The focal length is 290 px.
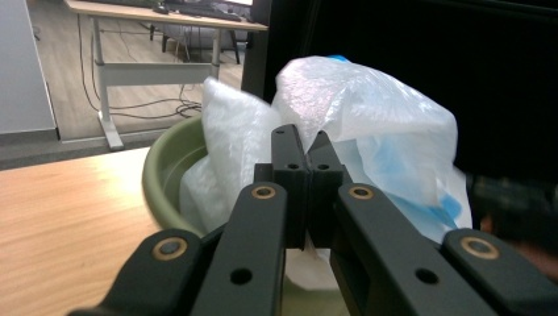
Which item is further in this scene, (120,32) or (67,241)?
(120,32)

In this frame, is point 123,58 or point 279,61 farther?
point 123,58

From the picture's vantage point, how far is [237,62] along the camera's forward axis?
3.735 m

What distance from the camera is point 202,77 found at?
2047 mm

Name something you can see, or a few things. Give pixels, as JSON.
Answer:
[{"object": "bag", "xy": [354, 112]}]

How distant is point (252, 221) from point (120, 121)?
6.896ft

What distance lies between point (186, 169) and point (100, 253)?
0.195 metres

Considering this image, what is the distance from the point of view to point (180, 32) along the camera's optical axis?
2985mm

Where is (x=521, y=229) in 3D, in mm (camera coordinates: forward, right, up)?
(218, 187, -55)

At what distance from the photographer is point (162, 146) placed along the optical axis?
0.211 m

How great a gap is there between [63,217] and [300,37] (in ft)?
5.083

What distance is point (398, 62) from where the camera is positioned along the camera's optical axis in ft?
4.325

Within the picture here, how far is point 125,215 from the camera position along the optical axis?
1.329 ft

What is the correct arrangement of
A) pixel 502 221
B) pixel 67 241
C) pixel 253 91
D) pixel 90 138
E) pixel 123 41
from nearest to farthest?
1. pixel 502 221
2. pixel 67 241
3. pixel 90 138
4. pixel 253 91
5. pixel 123 41

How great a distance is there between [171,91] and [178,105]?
30.0 centimetres

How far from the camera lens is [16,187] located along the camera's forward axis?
16.25 inches

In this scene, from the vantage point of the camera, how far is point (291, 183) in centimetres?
8.4

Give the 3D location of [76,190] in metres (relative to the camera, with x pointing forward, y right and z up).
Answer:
(0.429, -0.306, -0.049)
